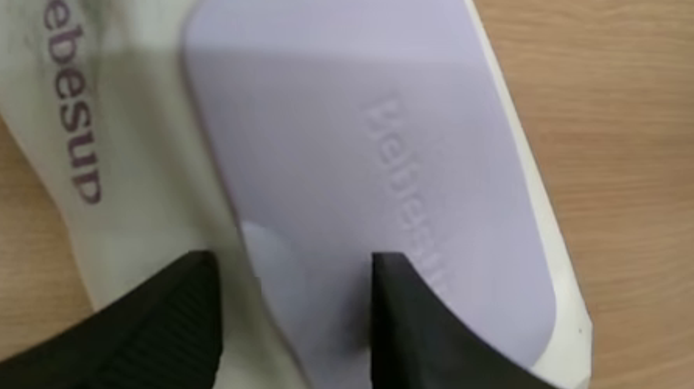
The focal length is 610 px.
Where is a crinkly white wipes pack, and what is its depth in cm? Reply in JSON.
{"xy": [248, 72], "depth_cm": 10.7}
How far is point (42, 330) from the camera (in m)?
0.169
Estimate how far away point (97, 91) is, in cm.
11.2
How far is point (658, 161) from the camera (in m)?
0.281
